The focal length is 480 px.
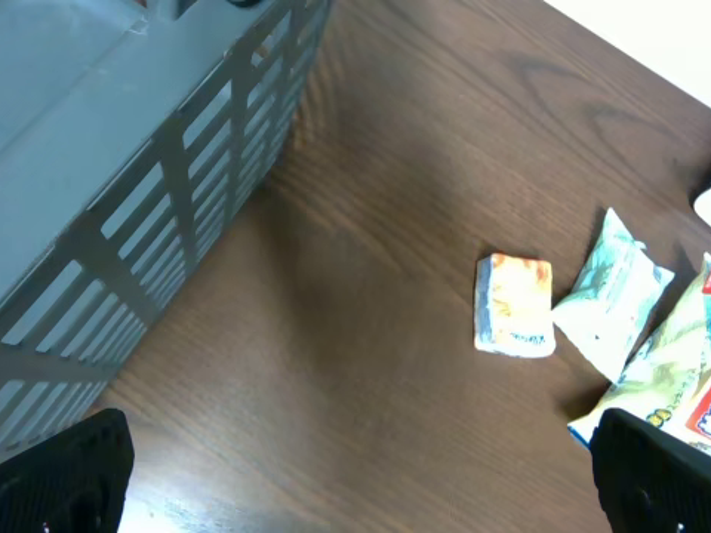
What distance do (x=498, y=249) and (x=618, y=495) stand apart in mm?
331

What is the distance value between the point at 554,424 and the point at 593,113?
301 mm

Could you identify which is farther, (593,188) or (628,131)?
(628,131)

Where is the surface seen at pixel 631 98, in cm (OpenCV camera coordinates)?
(28.3, -17.2, 48.7)

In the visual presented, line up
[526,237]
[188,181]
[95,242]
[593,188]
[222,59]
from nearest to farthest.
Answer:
[222,59]
[95,242]
[188,181]
[526,237]
[593,188]

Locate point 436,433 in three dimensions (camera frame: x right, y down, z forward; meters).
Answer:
(0.059, 0.121, 0.349)

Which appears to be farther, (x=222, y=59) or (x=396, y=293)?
(x=396, y=293)

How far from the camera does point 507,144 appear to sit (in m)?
0.436

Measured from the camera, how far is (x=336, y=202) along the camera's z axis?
384mm

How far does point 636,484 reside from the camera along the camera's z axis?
7.9cm

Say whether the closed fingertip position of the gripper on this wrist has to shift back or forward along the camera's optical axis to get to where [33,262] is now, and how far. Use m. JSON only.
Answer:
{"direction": "back", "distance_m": 0.017}

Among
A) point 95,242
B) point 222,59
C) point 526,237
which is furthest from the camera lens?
point 526,237

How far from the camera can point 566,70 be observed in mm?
478

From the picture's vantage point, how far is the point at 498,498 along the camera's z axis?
1.132 ft

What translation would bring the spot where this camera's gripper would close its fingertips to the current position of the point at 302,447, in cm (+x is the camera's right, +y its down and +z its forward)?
(-3.5, 9.0, 23.2)

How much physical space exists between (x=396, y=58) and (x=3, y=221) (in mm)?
414

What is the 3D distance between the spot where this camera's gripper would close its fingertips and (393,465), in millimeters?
265

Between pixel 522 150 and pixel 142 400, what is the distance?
0.371 m

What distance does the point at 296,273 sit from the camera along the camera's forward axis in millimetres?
360

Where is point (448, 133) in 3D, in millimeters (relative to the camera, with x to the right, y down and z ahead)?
(82, -117, 425)

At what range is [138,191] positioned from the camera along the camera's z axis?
13.3cm

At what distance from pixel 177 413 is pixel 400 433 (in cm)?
15.4

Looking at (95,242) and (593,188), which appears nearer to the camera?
(95,242)

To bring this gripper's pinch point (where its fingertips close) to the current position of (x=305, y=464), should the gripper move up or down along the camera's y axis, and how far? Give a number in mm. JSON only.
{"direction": "down", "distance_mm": 100}

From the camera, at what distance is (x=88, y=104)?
8.3 centimetres

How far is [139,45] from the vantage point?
88mm

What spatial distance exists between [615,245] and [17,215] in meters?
0.415
